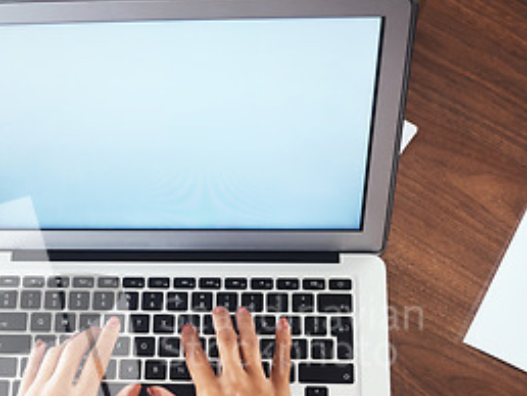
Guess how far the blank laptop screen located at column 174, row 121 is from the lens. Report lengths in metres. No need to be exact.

0.88 metres

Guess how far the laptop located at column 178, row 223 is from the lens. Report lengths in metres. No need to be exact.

0.94 metres

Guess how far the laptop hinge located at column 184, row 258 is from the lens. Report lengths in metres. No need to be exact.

0.96 metres

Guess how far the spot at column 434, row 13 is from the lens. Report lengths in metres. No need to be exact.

1.02 metres

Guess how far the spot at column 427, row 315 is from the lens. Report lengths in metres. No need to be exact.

0.95 metres

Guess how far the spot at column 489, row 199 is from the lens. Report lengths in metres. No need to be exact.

0.97 metres

